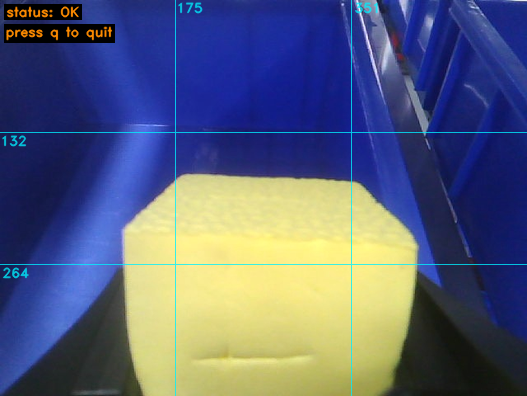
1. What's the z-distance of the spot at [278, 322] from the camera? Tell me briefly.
Roughly 7.5 centimetres.
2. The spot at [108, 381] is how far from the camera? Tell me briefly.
Depth: 6.7 centimetres.
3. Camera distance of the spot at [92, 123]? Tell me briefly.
Roughly 52.6 centimetres.
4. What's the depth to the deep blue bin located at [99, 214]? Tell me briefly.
42.4 centimetres or so.
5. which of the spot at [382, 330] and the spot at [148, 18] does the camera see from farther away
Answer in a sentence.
I think the spot at [148, 18].
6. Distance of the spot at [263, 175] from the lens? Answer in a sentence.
It's roughly 47.0 centimetres from the lens.
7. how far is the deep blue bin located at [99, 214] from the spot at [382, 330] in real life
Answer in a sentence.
I get 39.7 centimetres.
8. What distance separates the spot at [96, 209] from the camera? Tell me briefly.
About 43.0 centimetres from the camera.
